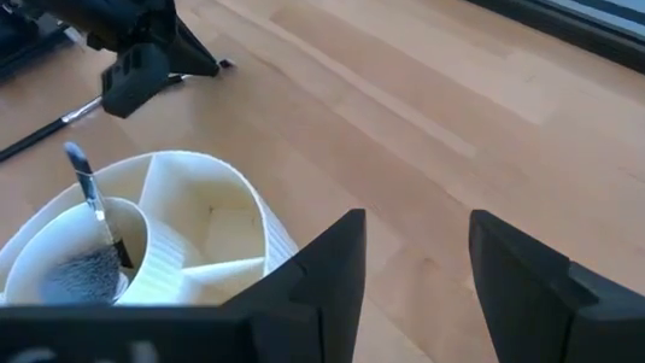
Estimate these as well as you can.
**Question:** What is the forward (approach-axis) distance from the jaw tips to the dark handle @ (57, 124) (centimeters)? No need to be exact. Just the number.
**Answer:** 28

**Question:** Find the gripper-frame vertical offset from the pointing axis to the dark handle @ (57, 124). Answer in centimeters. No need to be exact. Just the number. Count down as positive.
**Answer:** 4

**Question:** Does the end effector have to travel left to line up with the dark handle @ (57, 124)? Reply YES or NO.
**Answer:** YES.

